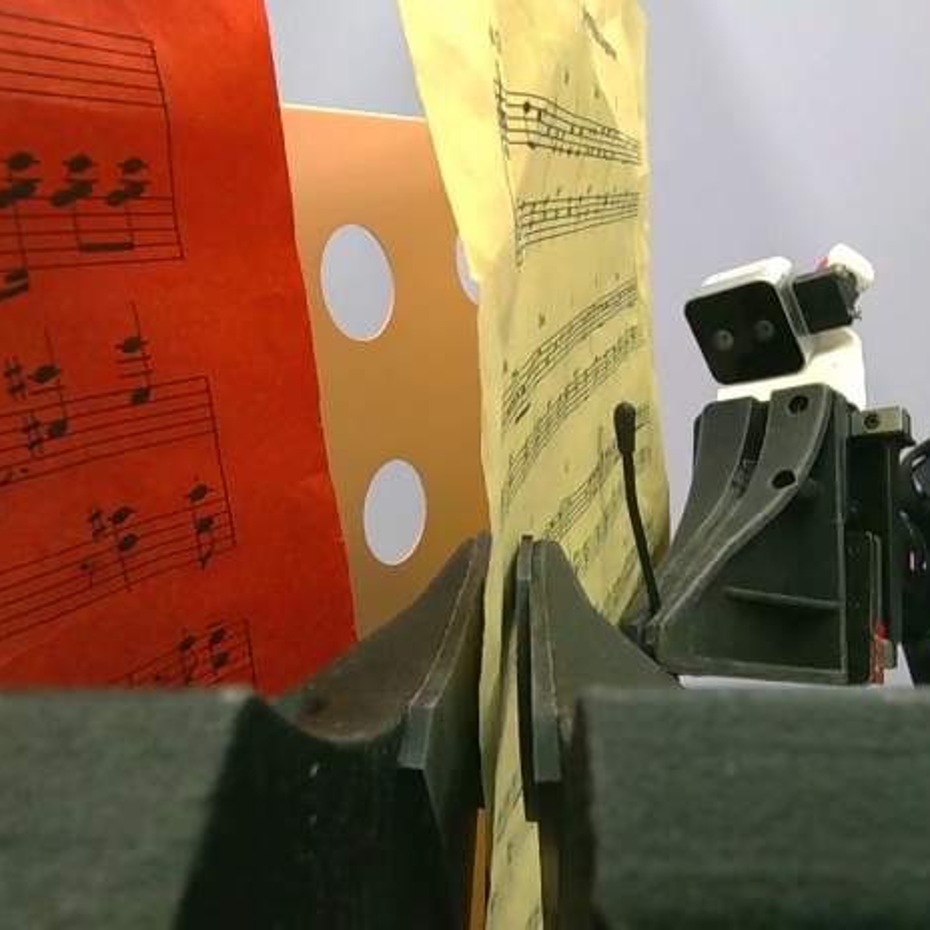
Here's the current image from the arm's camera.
To center on the red sheet at (81, 470), the arm must translate left.
